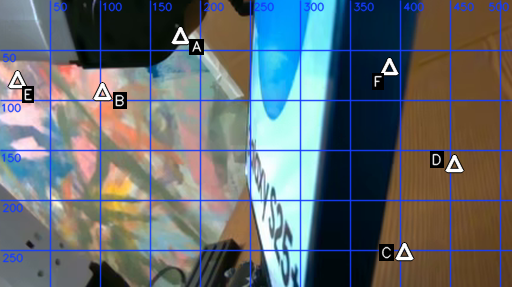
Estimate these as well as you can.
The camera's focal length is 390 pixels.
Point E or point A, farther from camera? point E
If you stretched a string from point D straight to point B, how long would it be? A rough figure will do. around 863 mm
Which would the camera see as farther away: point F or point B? point B
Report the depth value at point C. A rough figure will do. around 385 mm
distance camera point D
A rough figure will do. around 441 mm
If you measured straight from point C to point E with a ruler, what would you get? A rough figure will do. around 1114 mm
